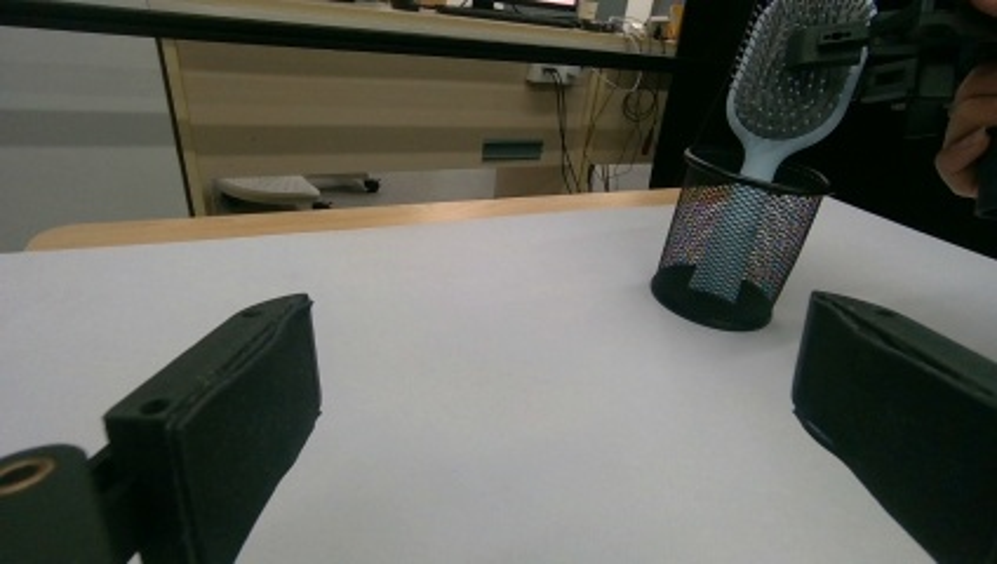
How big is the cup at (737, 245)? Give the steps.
Actual size ≈ 9.4 cm
Endpoints: (716, 328), (755, 180)
Size in the image = √((755 − 716)² + (328 − 180)²) = 153 px
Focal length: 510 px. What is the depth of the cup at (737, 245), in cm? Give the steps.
Distance = focal length × actual size ÷ size in the image = 510 × 9.4 ÷ 153 = 31.3 cm
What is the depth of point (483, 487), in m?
0.195
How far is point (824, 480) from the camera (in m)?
0.219
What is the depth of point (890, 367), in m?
0.071
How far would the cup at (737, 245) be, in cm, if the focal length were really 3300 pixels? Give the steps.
Distance = focal length × actual size ÷ size in the image = 3300 × 9.4 ÷ 153 = 202.7 cm
